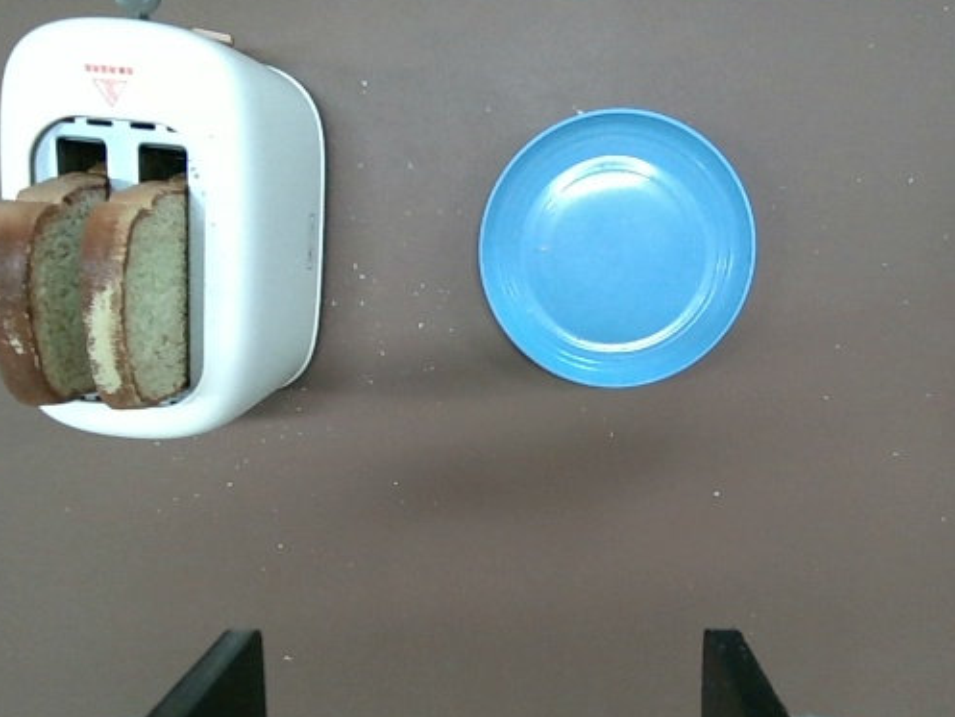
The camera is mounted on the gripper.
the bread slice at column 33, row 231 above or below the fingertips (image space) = above
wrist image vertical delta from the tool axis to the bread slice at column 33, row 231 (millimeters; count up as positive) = +106
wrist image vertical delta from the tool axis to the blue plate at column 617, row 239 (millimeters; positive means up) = +120
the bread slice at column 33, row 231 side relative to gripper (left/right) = left
